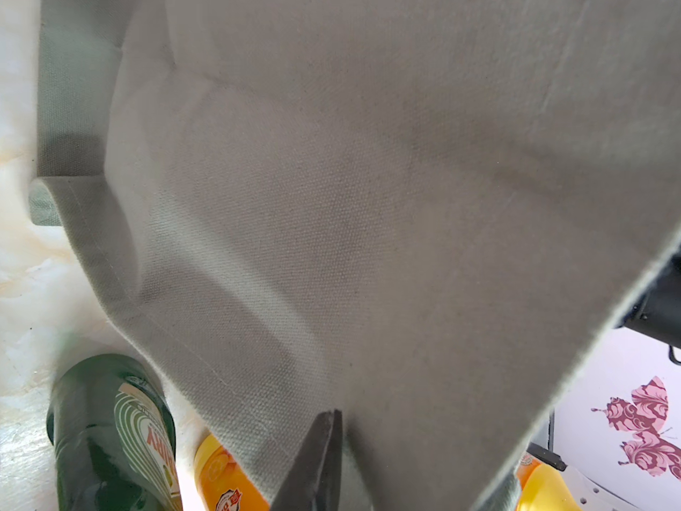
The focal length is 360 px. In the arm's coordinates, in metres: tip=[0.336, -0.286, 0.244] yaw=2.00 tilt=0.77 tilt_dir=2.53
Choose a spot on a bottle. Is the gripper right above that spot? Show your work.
Bottle: pixel (110, 421)
Spot straight below the gripper: (176, 276)
Gap right in the picture ≈ -0.049 m
Gap up in the picture ≈ -0.048 m
Picture right, in the arm's axes = (cos(yaw), sin(yaw)) = (cos(2.00), sin(2.00)) = (-0.416, 0.909)
Picture up, in the arm's axes = (-sin(yaw), cos(yaw)) = (-0.909, -0.416)
Move = gap right × picture right + gap up × picture up = -0.049 × (-0.416, 0.909) + (-0.048) × (-0.909, -0.416) = (0.064, -0.025) m
Target = tip + move = (0.336, -0.286) + (0.064, -0.025) = (0.400, -0.311) m
Length of the move = √(0.064² + (-0.025)²) = 0.069 m
Lined up (within 0.02 m)? 0.069 ≥ 0.02, so no
